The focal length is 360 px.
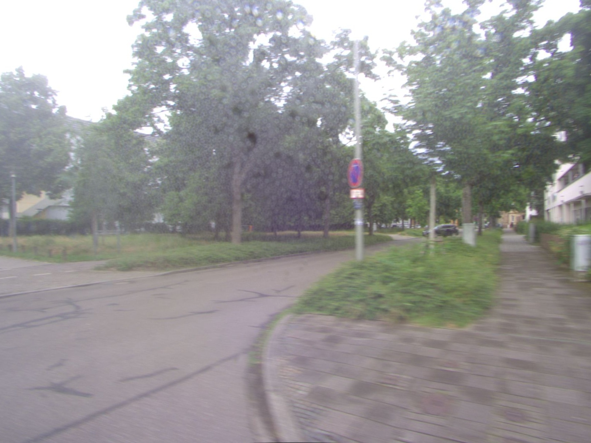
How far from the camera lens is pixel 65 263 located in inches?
586

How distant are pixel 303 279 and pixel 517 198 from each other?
54.1 m

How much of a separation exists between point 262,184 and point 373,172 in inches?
515

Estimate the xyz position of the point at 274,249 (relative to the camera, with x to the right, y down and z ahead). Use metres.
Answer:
(-1.15, 1.45, 19.74)

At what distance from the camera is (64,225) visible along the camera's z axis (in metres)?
38.4

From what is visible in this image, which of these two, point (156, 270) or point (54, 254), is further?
point (54, 254)

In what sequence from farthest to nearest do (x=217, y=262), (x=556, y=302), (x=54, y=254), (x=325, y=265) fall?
(x=54, y=254) → (x=217, y=262) → (x=325, y=265) → (x=556, y=302)

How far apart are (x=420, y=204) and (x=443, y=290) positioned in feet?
174

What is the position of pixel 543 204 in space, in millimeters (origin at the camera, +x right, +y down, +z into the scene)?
(46443, -3035, 68372)

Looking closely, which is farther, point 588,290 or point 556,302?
point 588,290

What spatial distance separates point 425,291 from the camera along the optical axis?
587cm

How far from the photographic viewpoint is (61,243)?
66.5 feet

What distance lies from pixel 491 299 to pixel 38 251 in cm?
1963

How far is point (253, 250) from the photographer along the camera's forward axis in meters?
17.9

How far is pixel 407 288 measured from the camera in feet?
19.3

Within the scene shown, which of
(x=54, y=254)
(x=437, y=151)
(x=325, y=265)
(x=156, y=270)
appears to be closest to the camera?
(x=437, y=151)

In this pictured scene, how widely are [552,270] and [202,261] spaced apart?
40.5ft

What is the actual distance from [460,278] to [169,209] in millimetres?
24007

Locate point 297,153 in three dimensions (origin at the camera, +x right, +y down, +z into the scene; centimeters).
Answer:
(9, -394, 2174)

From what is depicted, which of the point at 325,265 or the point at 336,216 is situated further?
the point at 336,216

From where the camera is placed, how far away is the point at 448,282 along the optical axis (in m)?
5.63

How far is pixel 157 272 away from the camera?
12.9m

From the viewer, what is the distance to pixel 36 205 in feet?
137
